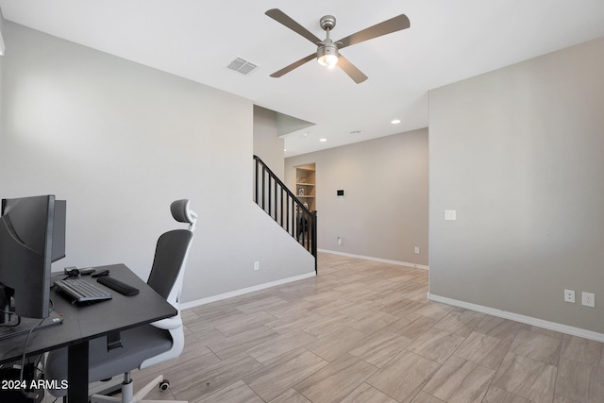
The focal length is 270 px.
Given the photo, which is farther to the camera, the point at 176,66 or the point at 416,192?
the point at 416,192

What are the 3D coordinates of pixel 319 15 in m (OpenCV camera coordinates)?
(0.14, -1.48, 2.13)

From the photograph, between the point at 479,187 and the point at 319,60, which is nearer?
the point at 319,60

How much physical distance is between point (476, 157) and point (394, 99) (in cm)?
137

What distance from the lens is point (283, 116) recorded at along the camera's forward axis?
5410 mm

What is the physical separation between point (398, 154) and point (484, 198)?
272 cm

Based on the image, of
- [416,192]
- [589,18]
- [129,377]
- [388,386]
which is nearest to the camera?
[129,377]

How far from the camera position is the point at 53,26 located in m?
2.33

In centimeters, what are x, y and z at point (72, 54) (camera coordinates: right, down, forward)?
(-219, -141, 255)

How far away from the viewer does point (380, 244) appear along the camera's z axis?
5.88m

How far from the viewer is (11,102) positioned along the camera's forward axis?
226 cm

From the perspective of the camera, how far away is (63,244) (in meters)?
1.77

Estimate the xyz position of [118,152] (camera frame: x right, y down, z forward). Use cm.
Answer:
(-191, -51, 277)

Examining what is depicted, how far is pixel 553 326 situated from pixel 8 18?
18.6 ft

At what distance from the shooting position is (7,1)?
2.04 meters

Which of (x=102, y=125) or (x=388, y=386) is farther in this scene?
(x=102, y=125)

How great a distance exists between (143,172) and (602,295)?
4632 millimetres

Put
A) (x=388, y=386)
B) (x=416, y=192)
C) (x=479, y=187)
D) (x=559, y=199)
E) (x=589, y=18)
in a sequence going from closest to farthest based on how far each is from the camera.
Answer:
1. (x=388, y=386)
2. (x=589, y=18)
3. (x=559, y=199)
4. (x=479, y=187)
5. (x=416, y=192)

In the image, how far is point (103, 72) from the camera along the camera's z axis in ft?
8.86

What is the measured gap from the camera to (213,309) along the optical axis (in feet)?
10.4

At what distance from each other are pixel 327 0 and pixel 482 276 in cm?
323

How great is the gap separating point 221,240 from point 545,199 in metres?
3.66

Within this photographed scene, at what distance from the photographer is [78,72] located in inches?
101
